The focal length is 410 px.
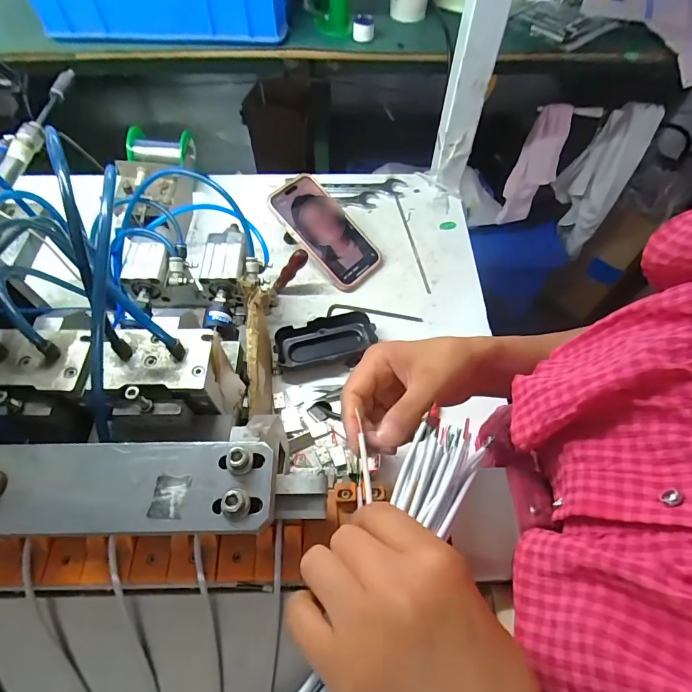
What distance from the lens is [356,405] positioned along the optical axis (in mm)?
266

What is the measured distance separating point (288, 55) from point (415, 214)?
0.27 metres

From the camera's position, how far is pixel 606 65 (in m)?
0.57

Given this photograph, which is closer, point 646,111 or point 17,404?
point 17,404

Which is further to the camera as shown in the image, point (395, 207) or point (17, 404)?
point (395, 207)

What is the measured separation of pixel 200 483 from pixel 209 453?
0.046 ft

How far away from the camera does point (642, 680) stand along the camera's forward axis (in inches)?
6.06

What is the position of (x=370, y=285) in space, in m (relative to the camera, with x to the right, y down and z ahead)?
(0.030, -0.075, 0.508)

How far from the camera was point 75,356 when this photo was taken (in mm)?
250

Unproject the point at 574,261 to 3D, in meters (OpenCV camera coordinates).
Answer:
(0.620, -0.229, 1.101)

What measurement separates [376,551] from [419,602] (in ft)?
0.10

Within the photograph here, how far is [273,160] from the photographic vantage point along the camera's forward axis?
5.736ft

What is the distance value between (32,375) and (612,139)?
3.310 ft

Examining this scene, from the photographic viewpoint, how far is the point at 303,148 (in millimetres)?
1625

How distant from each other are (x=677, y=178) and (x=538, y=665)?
1.16 meters

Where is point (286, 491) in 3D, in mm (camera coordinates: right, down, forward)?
(-33, 81, 227)

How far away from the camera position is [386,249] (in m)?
0.54

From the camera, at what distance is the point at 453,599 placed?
15.9 cm

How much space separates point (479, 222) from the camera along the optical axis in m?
0.99

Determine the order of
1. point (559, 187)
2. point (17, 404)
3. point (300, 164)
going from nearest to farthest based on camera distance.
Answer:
point (17, 404) → point (559, 187) → point (300, 164)

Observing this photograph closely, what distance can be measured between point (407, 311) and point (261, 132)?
139.5 cm

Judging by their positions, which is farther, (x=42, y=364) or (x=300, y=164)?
(x=300, y=164)

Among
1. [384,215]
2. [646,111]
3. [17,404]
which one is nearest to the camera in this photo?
[17,404]
